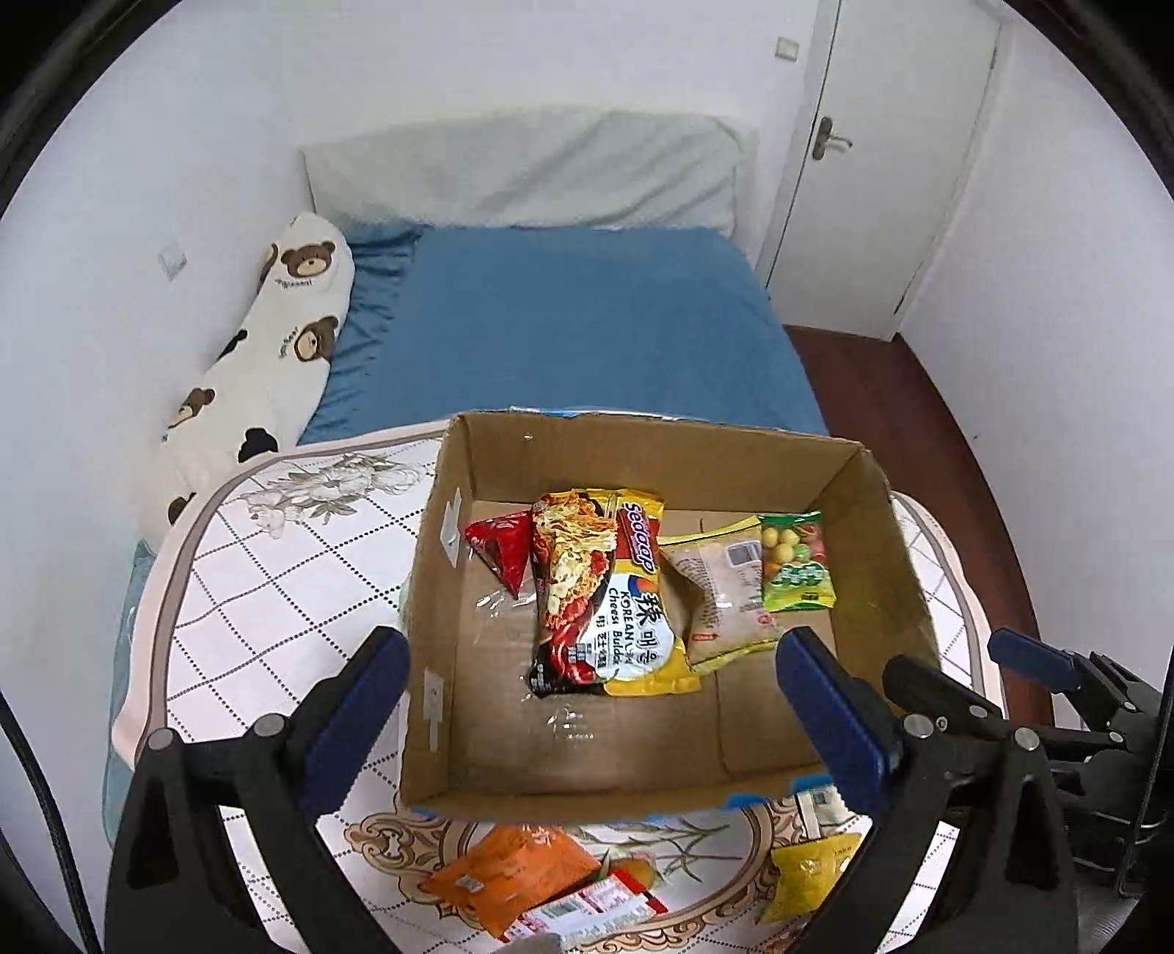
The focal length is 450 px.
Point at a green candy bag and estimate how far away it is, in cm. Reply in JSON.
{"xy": [796, 562], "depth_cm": 34.4}
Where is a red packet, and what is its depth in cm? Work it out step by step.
Pixel: (502, 547)
Edges: (496, 517), (514, 596)
Span in the image = sqrt((514 - 496)^2 + (596 - 517)^2) = 81 px
Physical span: about 5.9 cm
Depth = focal length * physical span / span in the image = 450 * 5.9 / 81 = 32.8 cm
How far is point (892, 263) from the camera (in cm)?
148.2
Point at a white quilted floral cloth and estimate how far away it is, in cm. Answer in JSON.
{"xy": [242, 580], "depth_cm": 29.0}
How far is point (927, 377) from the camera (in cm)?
168.8
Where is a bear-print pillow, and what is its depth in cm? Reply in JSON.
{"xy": [257, 360], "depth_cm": 81.5}
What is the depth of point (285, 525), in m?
0.33
